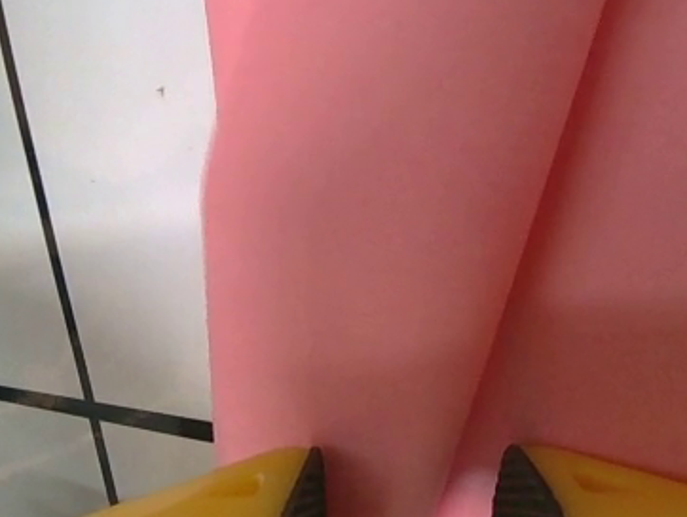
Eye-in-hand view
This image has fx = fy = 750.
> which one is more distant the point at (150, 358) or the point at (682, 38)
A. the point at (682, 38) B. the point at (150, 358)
B.
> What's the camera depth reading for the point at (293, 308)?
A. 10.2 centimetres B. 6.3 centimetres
A.
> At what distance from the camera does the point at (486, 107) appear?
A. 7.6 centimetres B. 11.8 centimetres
A.
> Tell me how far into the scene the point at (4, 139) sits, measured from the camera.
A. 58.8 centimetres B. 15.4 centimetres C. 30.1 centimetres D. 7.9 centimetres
B.
